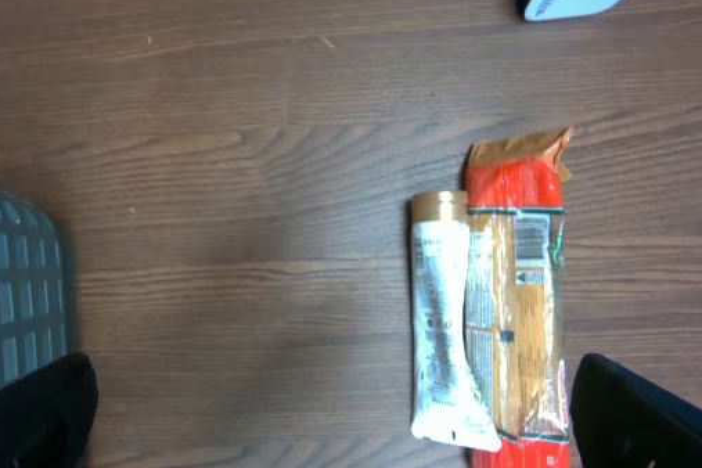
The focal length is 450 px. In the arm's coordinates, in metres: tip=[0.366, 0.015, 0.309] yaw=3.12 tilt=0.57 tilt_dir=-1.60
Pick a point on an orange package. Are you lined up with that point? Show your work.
Orange package: pixel (517, 172)
Where the gripper would land: (323, 296)
Gap right in the picture ≈ 0.158 m
Gap up in the picture ≈ 0.105 m
Picture right, in the arm's axes = (cos(yaw), sin(yaw)) = (cos(3.12), sin(3.12)) = (-1.000, 0.022)
Picture up, in the arm's axes = (-sin(yaw), cos(yaw)) = (-0.022, -1.000)
Move = gap right × picture right + gap up × picture up = 0.158 × (-1.000, 0.022) + 0.105 × (-0.022, -1.000) = (-0.160, -0.102) m
Target = tip + move = (0.366, 0.015) + (-0.160, -0.102) = (0.206, -0.087) m
Length of the move = √((-0.160)² + (-0.102)²) = 0.190 m
Lined up (within 0.02 m)? 0.190 ≥ 0.02, so no
